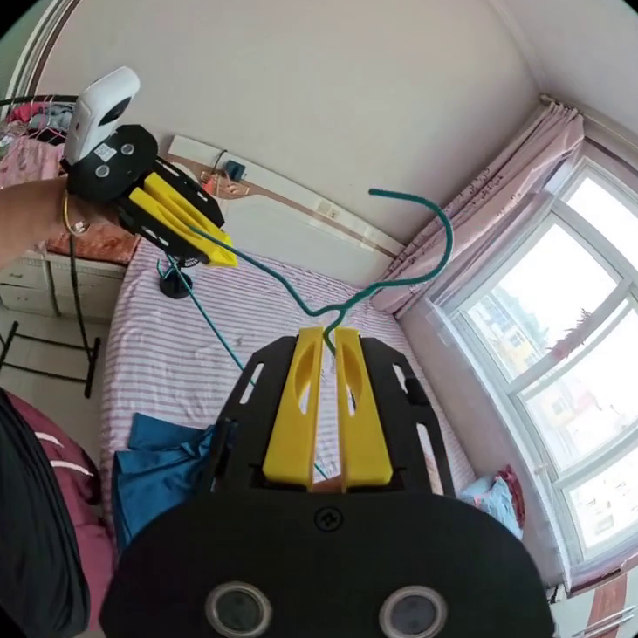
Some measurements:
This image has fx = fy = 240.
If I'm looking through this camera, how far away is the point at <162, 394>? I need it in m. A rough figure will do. 0.8
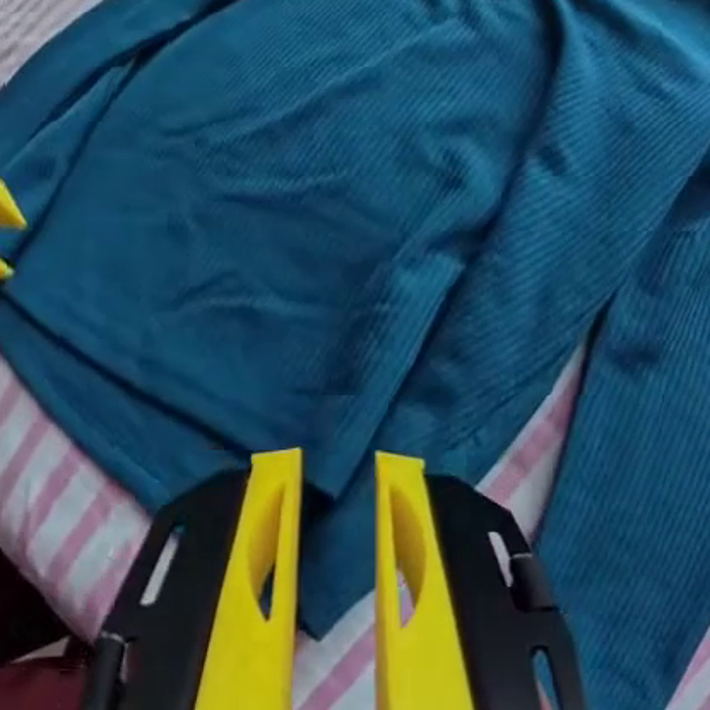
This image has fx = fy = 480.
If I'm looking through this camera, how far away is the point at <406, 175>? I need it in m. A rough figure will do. 0.3
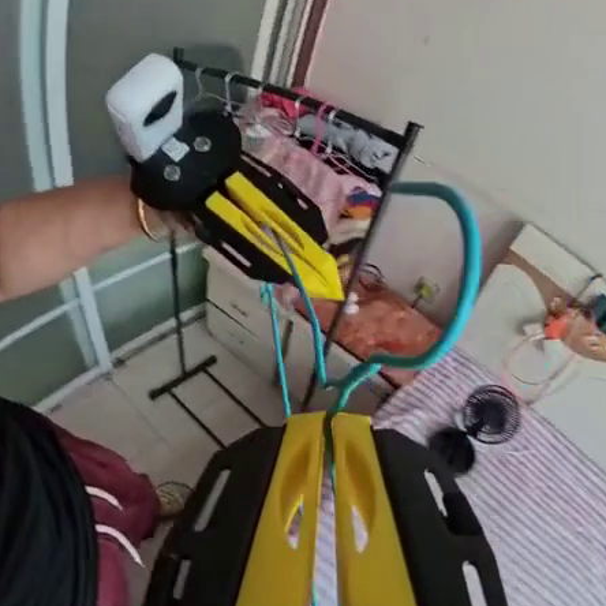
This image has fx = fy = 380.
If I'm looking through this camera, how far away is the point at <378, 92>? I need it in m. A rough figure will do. 1.3
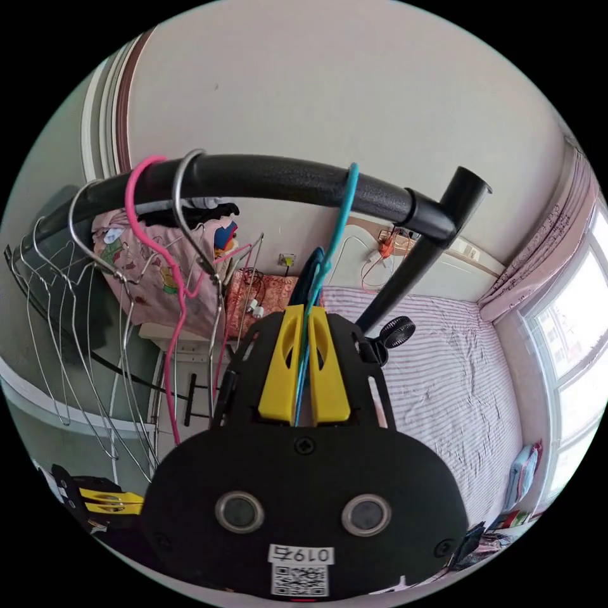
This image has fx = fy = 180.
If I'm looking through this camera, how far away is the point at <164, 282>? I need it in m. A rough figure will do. 0.6
